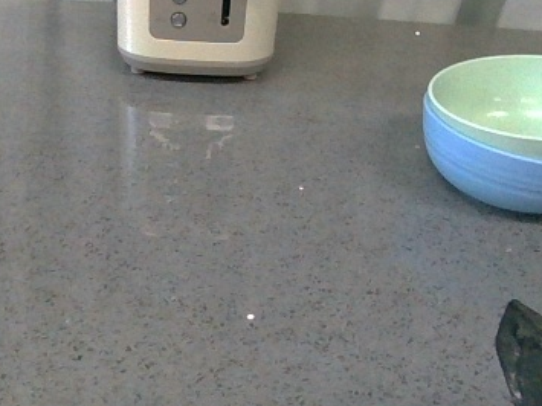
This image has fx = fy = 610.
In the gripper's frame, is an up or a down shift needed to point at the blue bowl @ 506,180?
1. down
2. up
1.
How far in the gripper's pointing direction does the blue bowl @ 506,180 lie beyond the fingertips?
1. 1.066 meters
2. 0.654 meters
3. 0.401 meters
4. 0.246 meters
4.
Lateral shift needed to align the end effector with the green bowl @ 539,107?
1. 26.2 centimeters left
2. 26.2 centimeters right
2.
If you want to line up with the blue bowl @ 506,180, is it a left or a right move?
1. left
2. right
2.
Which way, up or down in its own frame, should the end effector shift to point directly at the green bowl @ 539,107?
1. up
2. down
2.
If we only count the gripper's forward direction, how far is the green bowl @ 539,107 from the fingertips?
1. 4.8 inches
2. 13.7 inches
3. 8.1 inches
2.
